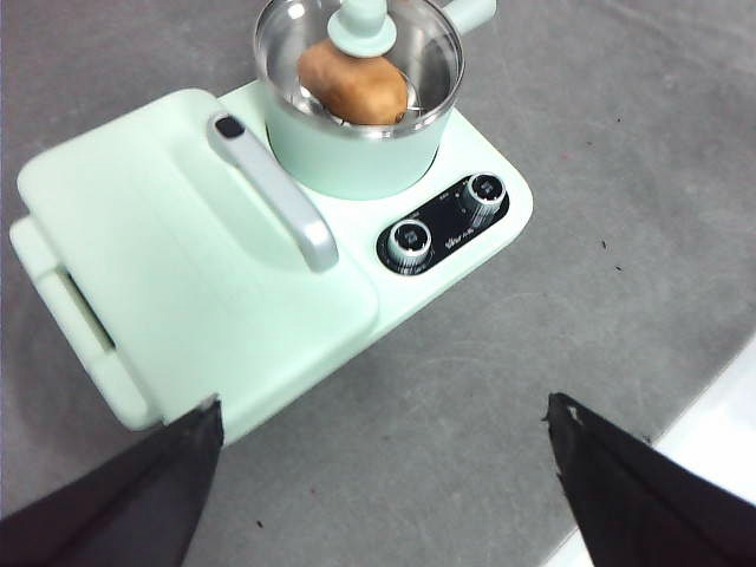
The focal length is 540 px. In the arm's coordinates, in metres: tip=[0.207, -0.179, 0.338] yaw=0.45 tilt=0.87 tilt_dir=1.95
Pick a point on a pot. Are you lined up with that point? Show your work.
Pot: pixel (343, 160)
Spot straight below the gripper: (354, 533)
Gap right in the image ≈ -0.017 m
Gap up in the image ≈ 0.243 m
Image right, in the arm's axes = (cos(yaw), sin(yaw)) = (cos(0.45), sin(0.45)) = (0.900, 0.435)
Image up, in the arm's axes = (-sin(yaw), cos(yaw)) = (-0.435, 0.900)
Move = gap right × image right + gap up × image up = -0.017 × (0.900, 0.435) + 0.243 × (-0.435, 0.900) = (-0.121, 0.211) m
Goal = tip + move = (0.207, -0.179) + (-0.121, 0.211) = (0.086, 0.032) m
Distance to move = √((-0.121)² + 0.211²) = 0.243 m
Lined up (within 0.02 m)? 0.243 ≥ 0.02, so no
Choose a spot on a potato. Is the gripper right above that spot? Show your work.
Potato: pixel (360, 89)
Spot straight below the gripper: (354, 533)
Gap right in the image ≈ -0.006 m
Gap up in the image ≈ 0.286 m
Image right, in the arm's axes = (cos(yaw), sin(yaw)) = (cos(0.45), sin(0.45)) = (0.900, 0.435)
Image up, in the arm's axes = (-sin(yaw), cos(yaw)) = (-0.435, 0.900)
Move = gap right × image right + gap up × image up = -0.006 × (0.900, 0.435) + 0.286 × (-0.435, 0.900) = (-0.130, 0.255) m
Goal = tip + move = (0.207, -0.179) + (-0.130, 0.255) = (0.077, 0.076) m
Distance to move = √((-0.130)² + 0.255²) = 0.286 m
Lined up (within 0.02 m)? 0.286 ≥ 0.02, so no
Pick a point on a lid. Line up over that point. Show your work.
Lid: pixel (427, 50)
Spot straight below the gripper: (354, 533)
Gap right in the image ≈ 0.046 m
Gap up in the image ≈ 0.336 m
Image right, in the arm's axes = (cos(yaw), sin(yaw)) = (cos(0.45), sin(0.45)) = (0.900, 0.435)
Image up, in the arm's axes = (-sin(yaw), cos(yaw)) = (-0.435, 0.900)
Move = gap right × image right + gap up × image up = 0.046 × (0.900, 0.435) + 0.336 × (-0.435, 0.900) = (-0.105, 0.322) m
Goal = tip + move = (0.207, -0.179) + (-0.105, 0.322) = (0.102, 0.143) m
Distance to move = √((-0.105)² + 0.322²) = 0.339 m
Lined up before the move (within 0.02 m)? 0.339 ≥ 0.02, so no
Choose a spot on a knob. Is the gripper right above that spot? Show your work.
Knob: pixel (408, 247)
Spot straight below the gripper: (354, 533)
Gap right in the image ≈ 0.035 m
Gap up in the image ≈ 0.197 m
Image right, in the arm's axes = (cos(yaw), sin(yaw)) = (cos(0.45), sin(0.45)) = (0.900, 0.435)
Image up, in the arm's axes = (-sin(yaw), cos(yaw)) = (-0.435, 0.900)
Move = gap right × image right + gap up × image up = 0.035 × (0.900, 0.435) + 0.197 × (-0.435, 0.900) = (-0.054, 0.193) m
Goal = tip + move = (0.207, -0.179) + (-0.054, 0.193) = (0.153, 0.014) m
Distance to move = √((-0.054)² + 0.193²) = 0.200 m
Lined up (within 0.02 m)? 0.200 ≥ 0.02, so no
